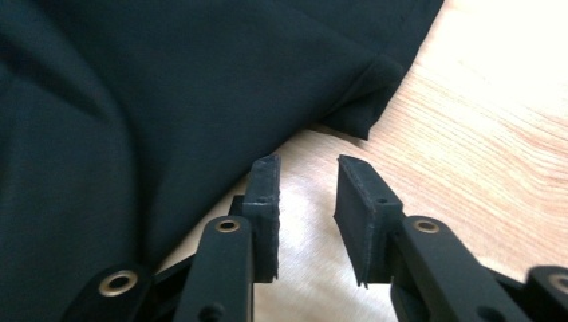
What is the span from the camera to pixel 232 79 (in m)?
0.136

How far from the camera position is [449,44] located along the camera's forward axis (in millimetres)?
163

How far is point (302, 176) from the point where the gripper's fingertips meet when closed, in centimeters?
2.0

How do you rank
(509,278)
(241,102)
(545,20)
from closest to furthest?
(509,278)
(241,102)
(545,20)

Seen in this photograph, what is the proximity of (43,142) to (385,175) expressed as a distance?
0.140m

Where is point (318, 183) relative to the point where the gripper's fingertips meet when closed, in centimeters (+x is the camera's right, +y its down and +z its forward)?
(0.7, 0.4, 1.9)

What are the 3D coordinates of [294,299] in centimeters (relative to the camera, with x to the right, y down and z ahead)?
(0.4, 5.4, 11.4)

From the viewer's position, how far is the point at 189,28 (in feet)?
0.493

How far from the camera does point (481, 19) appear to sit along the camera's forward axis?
0.171 meters

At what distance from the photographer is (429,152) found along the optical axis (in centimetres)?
13.8

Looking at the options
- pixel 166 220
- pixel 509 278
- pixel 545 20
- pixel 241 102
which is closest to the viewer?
pixel 509 278

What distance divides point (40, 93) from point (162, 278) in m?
0.115

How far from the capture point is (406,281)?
66mm

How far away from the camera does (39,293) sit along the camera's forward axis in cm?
8.9

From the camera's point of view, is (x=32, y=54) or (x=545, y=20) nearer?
(x=32, y=54)

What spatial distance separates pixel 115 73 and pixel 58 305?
99mm

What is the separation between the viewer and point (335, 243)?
0.400 feet

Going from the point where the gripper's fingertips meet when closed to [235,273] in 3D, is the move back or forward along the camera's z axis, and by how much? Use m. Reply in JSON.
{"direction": "back", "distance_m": 0.057}

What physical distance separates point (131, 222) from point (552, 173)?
0.596ft

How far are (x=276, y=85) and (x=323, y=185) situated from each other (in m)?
0.050

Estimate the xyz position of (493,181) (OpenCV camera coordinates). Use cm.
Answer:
(9.7, 1.0, 13.3)

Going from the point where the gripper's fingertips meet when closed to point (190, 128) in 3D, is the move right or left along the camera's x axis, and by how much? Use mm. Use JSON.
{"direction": "left", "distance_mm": 47}

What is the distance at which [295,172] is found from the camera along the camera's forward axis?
13.3 cm

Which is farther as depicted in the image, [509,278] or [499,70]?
[499,70]

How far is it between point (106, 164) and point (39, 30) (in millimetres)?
80

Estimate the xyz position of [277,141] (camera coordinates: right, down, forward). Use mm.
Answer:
(-2, -8, 125)
